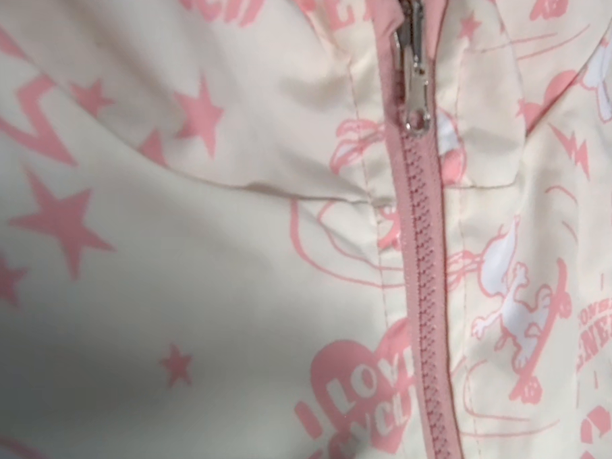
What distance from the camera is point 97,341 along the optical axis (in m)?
0.08

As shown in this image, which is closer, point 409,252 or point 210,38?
point 210,38

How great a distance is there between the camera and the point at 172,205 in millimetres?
85

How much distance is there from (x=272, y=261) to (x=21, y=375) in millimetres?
43

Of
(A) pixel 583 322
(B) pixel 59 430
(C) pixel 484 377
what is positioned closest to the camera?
(B) pixel 59 430

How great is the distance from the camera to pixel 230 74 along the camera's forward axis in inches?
3.47

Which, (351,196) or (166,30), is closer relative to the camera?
(166,30)

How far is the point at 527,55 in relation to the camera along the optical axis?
14.5 centimetres

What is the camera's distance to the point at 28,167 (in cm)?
7.4

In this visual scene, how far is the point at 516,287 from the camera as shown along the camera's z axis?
13.9 cm

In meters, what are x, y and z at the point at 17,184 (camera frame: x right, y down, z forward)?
(-0.041, -0.006, 0.074)

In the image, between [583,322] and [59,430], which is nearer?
[59,430]

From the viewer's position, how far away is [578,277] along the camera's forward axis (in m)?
0.15

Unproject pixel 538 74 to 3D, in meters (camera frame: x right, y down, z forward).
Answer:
(0.080, -0.049, 0.147)

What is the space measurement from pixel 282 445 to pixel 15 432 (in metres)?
0.04

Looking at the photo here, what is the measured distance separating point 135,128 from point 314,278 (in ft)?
0.14

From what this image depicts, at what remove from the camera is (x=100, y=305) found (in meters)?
0.08

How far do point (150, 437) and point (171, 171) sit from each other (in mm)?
42

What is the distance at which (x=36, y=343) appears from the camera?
7.3 centimetres

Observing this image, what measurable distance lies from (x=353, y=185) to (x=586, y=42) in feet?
0.34

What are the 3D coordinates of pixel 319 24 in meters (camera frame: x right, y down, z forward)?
(0.004, -0.045, 0.110)

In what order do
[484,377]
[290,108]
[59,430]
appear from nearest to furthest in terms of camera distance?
[59,430], [290,108], [484,377]

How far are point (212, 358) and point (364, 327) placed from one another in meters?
0.04
